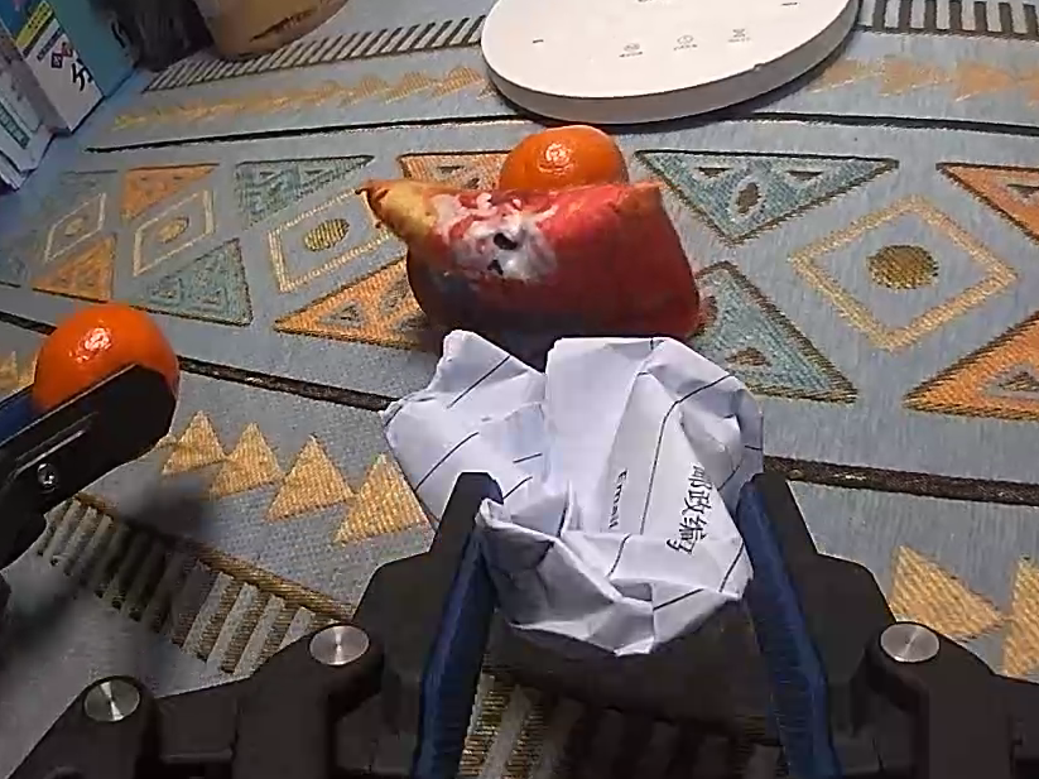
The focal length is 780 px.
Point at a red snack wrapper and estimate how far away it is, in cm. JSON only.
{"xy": [572, 259], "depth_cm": 17.5}
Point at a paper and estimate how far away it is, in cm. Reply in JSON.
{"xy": [620, 458], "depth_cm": 10.9}
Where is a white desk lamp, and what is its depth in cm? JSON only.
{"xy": [691, 8], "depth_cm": 29.1}
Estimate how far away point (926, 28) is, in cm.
27.6
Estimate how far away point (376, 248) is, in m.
0.265
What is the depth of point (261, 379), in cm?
23.6
